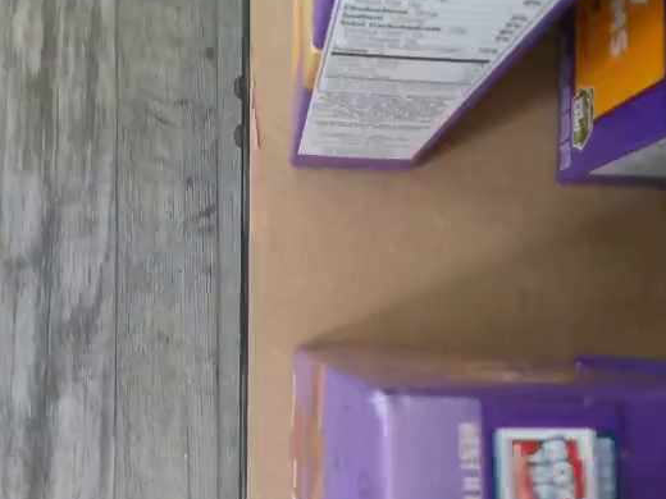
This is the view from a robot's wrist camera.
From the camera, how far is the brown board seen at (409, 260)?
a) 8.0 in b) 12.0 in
b) 12.0 in
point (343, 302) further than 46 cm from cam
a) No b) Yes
a) No
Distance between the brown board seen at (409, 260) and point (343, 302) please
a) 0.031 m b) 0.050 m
a) 0.031 m
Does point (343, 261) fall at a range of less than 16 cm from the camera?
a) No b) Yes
a) No
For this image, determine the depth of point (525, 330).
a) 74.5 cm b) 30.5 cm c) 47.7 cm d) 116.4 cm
b) 30.5 cm
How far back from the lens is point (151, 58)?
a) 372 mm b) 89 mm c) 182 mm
a) 372 mm
